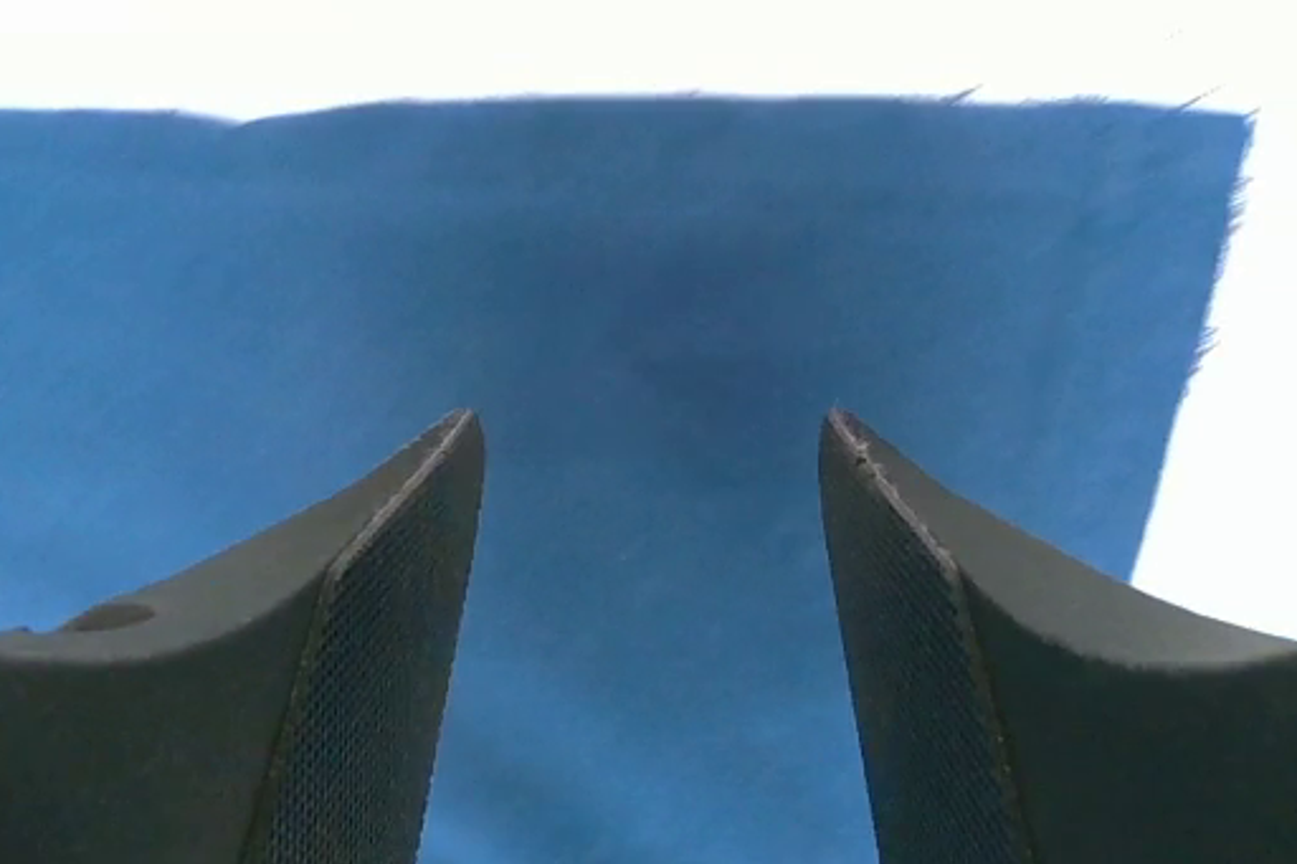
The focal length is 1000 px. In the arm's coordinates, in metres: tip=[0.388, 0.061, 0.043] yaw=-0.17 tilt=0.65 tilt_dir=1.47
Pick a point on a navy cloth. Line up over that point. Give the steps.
Navy cloth: pixel (135, 333)
Spot straight below the gripper: (659, 374)
Error right in the image ≈ -0.097 m
Error up in the image ≈ 0.007 m
Image right, in the arm's axes = (cos(yaw), sin(yaw)) = (cos(-0.17), sin(-0.17)) = (0.986, -0.169)
Image up, in the arm's axes = (-sin(yaw), cos(yaw)) = (0.169, 0.986)
Move = error right × image right + error up × image up = -0.097 × (0.986, -0.169) + 0.007 × (0.169, 0.986) = (-0.094, 0.023) m
New position = tip + move = (0.388, 0.061) + (-0.094, 0.023) = (0.294, 0.084) m
Length of the move = √((-0.094)² + 0.023²) = 0.097 m
Lined up to begin with (within 0.02 m)? 0.097 ≥ 0.02, so no
